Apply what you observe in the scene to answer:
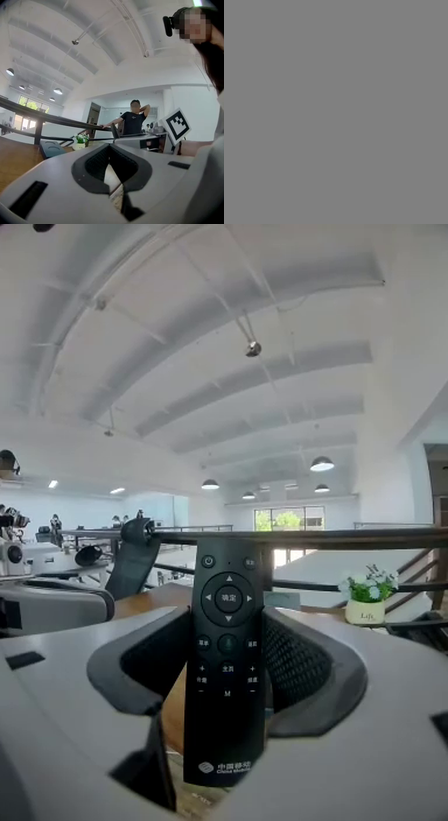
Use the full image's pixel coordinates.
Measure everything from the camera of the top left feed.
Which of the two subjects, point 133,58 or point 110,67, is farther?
point 110,67

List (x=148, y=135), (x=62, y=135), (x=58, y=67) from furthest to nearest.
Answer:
(x=58, y=67) > (x=62, y=135) > (x=148, y=135)

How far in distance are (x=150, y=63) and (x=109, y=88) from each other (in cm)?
157.6

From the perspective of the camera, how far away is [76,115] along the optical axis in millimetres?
3429

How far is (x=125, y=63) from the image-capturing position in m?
2.198

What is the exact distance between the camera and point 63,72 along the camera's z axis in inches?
113.10

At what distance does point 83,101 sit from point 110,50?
109.49 inches

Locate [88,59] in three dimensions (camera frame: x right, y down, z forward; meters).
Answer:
(-1.047, -2.464, 2.470)

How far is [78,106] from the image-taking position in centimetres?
353.4

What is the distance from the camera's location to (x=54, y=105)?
14.869ft

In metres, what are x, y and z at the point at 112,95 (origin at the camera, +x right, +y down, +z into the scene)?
(0.012, -0.606, 2.390)

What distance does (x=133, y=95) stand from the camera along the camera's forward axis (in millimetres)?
3543

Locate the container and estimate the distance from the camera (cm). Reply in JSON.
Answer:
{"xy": [52, 148], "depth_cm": 31.1}

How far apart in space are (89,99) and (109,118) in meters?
1.793

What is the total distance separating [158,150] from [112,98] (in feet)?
13.128

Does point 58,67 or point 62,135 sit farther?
point 58,67

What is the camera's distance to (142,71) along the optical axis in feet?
5.604

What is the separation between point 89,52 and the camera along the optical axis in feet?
6.973
